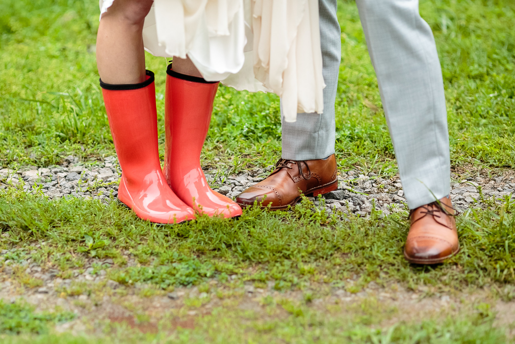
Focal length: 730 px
The physical width of the brown leather dress shoe at (292, 183) comes out to 0.09 meters.
At full length, the red rain boot at (140, 153) measures close to 0.28 meters.
